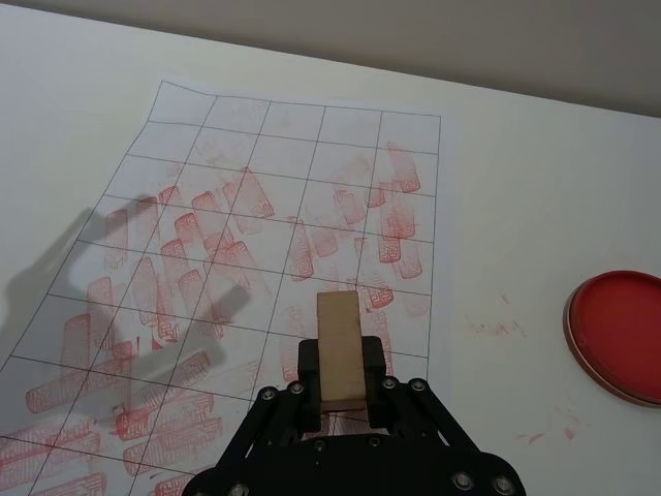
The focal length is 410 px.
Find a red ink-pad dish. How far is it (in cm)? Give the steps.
Position in the image: (614, 309)
Endpoints: (612, 272), (612, 392)
Size in pixels = 392 - 272 = 120 px
Physical size ≈ 6.3 cm
Distance = focal length × physical size / size in pixels = 410 × 6.3 / 120 = 21.5 cm
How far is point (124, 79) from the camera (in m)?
0.301
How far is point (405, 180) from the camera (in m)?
0.256
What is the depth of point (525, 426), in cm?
18.4
